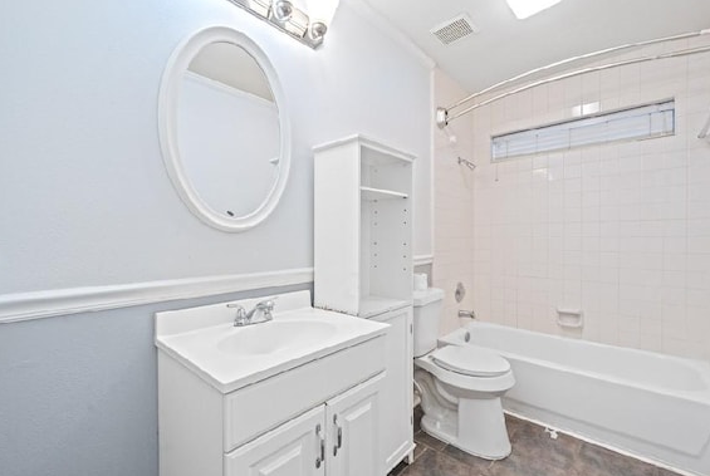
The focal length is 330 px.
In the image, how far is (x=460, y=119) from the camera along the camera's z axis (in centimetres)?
282

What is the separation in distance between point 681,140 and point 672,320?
3.86 ft

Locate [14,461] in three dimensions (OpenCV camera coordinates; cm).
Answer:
(-88, 58, 83)

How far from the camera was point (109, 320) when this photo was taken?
98 centimetres

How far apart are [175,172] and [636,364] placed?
9.57 feet

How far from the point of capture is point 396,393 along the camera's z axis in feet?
5.37

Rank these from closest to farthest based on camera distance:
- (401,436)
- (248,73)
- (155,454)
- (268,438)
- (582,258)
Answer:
(268,438) < (155,454) < (248,73) < (401,436) < (582,258)

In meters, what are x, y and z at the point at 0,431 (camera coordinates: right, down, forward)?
(-0.90, 0.49, 0.82)

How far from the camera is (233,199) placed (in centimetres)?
128

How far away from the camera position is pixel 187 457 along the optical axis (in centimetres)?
91

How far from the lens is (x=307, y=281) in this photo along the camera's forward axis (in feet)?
5.07

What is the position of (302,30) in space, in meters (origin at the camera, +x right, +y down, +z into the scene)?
(-0.24, -0.95, 1.49)

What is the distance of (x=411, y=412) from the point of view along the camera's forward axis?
175cm

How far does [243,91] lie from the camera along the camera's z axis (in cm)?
133

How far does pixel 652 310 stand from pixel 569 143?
1302 millimetres

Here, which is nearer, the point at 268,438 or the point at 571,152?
the point at 268,438

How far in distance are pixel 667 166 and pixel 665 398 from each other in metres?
1.46

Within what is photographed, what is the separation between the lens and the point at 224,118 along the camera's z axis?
1.27 m

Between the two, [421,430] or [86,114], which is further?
[421,430]

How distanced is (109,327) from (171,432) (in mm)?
373

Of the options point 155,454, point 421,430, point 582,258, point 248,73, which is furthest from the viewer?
point 582,258

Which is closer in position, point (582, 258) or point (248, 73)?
point (248, 73)

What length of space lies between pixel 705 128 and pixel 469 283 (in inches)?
68.4
